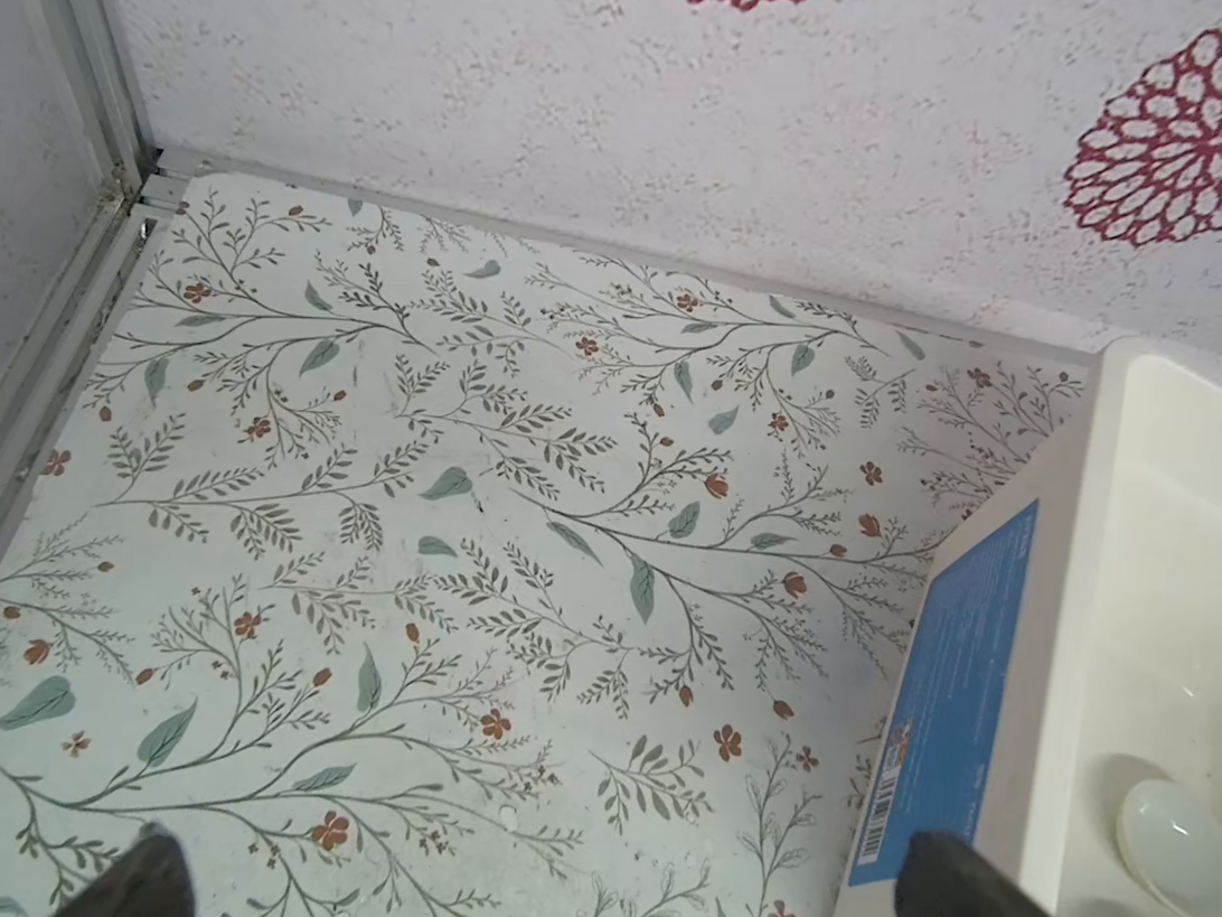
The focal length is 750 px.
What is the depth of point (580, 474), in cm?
47.7
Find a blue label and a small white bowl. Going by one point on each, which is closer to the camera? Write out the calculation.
Blue label: at (938, 741), depth ~ 35.3 cm
Small white bowl: at (1176, 849), depth ~ 40.9 cm
Compare the depths: 35.3 < 40.9
Closer to the camera: blue label
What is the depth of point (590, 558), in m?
0.449
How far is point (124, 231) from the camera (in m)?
0.527
